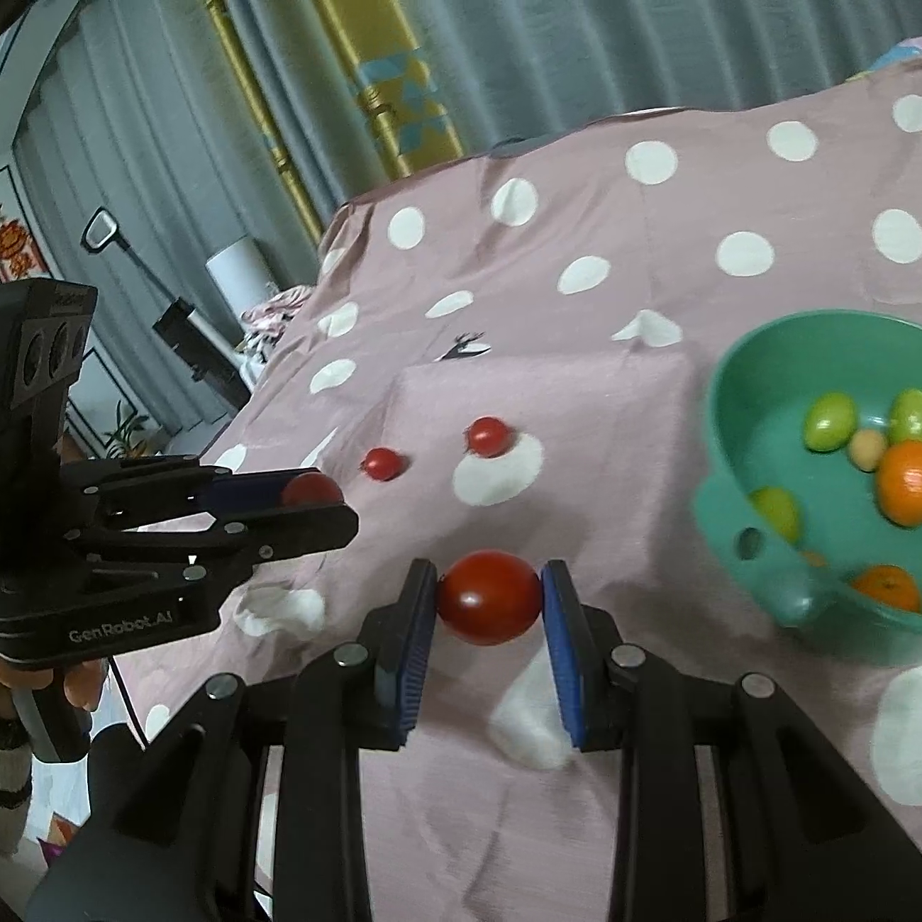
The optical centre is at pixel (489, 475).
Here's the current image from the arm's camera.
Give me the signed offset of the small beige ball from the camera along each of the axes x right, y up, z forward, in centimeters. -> (22.1, 1.0, 18.6)
